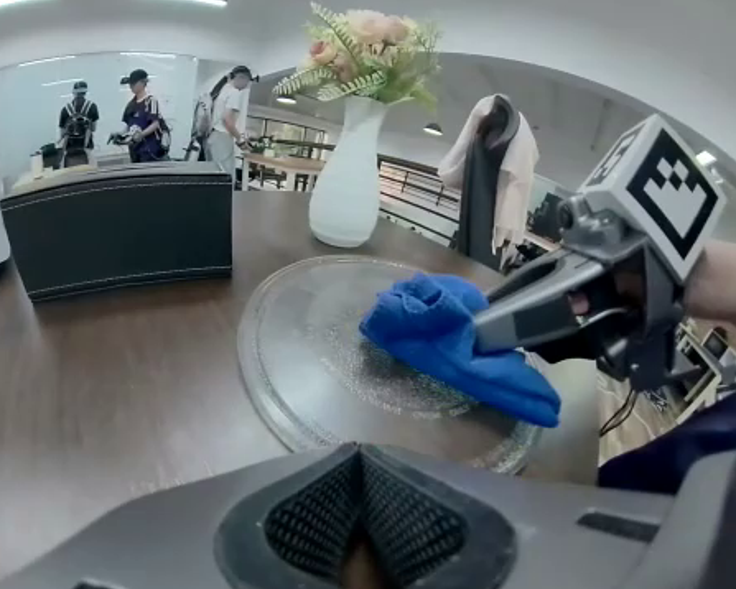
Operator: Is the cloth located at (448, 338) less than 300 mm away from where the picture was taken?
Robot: Yes
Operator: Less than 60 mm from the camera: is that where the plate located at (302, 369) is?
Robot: No
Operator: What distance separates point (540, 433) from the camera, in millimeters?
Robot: About 149 mm
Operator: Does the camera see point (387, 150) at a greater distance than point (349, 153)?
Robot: Yes
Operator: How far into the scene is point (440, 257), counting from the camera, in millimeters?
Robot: About 461 mm
